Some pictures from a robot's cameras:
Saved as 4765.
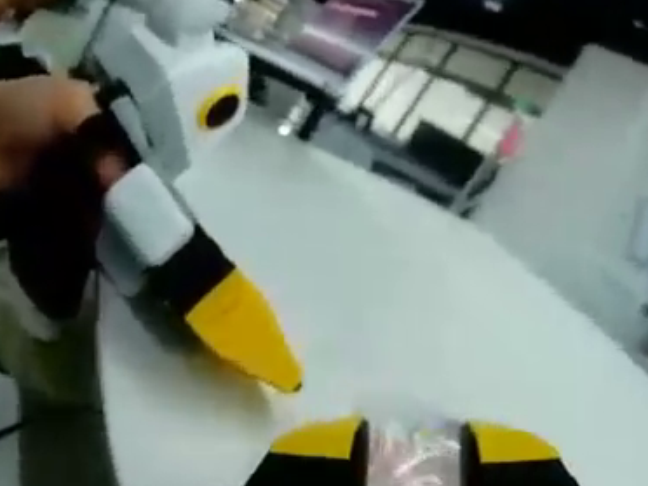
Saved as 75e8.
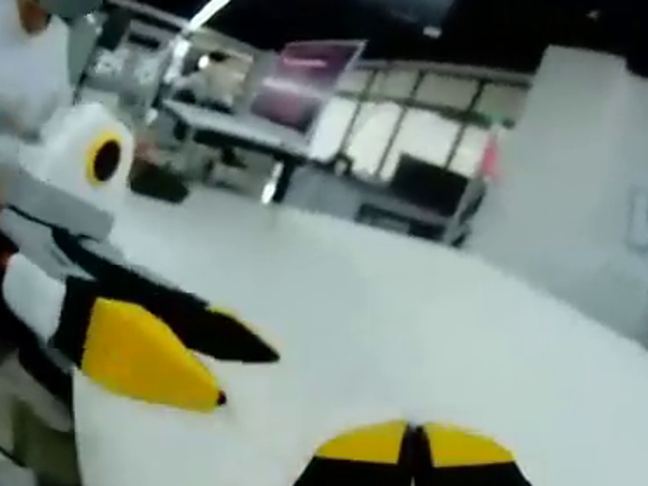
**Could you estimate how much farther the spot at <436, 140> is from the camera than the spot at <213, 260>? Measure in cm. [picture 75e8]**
372.6

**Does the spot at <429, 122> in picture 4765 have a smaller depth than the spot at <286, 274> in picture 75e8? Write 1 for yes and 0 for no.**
0

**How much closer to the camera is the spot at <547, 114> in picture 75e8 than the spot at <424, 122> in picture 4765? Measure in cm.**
150.5

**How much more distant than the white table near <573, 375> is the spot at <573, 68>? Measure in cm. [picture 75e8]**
191.4

